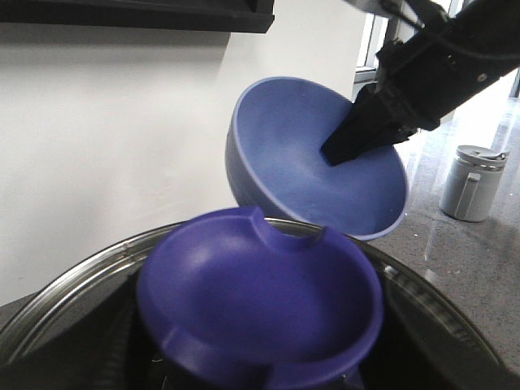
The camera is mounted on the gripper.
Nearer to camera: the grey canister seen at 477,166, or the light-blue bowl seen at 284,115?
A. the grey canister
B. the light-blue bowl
B. the light-blue bowl

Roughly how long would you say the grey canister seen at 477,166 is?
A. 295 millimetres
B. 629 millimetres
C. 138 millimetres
C. 138 millimetres

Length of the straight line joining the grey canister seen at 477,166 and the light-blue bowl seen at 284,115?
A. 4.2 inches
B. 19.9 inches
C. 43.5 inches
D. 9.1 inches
B. 19.9 inches

